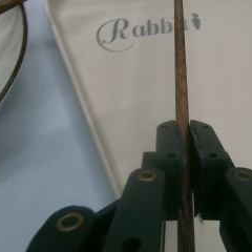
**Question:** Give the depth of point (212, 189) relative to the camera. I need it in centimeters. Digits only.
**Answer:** 7.5

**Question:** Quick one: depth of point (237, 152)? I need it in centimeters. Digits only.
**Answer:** 15.7

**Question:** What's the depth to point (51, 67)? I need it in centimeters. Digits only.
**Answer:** 16.2

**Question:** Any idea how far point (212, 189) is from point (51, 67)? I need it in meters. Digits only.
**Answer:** 0.133

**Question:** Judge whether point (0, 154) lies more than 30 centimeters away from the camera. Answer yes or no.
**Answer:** no

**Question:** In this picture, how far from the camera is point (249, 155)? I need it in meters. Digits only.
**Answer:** 0.157

